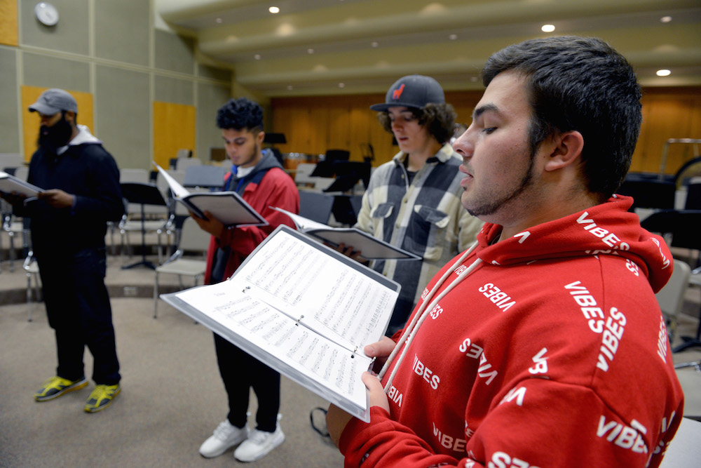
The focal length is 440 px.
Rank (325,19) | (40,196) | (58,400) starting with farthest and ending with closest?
1. (325,19)
2. (58,400)
3. (40,196)

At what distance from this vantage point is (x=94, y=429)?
2.27m

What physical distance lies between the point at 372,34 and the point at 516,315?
31.1ft

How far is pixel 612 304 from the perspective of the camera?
1.64 feet

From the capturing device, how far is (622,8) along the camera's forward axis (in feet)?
22.2

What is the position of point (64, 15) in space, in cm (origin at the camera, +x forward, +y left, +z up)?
(945, 620, 474)

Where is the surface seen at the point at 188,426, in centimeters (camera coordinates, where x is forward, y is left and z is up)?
(233, 86, -103)

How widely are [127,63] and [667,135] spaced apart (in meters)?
13.2

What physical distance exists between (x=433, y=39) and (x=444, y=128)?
8.79m

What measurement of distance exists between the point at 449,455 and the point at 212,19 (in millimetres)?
11888

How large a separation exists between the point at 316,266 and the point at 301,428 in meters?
1.75

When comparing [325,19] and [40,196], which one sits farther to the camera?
[325,19]

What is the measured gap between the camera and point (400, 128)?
1706mm

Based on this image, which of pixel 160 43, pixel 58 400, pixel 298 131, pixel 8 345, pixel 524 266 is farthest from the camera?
pixel 298 131

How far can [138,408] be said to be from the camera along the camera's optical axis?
8.08 ft

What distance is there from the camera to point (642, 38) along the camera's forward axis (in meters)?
7.92

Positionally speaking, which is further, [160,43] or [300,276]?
[160,43]

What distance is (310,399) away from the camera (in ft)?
8.84

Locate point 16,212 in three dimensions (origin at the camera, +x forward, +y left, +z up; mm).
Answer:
(2287, 1754, 114)

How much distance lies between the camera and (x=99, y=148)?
228 cm

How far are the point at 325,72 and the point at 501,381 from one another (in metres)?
11.9

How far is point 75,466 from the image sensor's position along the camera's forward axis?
2002 mm

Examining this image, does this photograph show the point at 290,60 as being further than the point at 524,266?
Yes
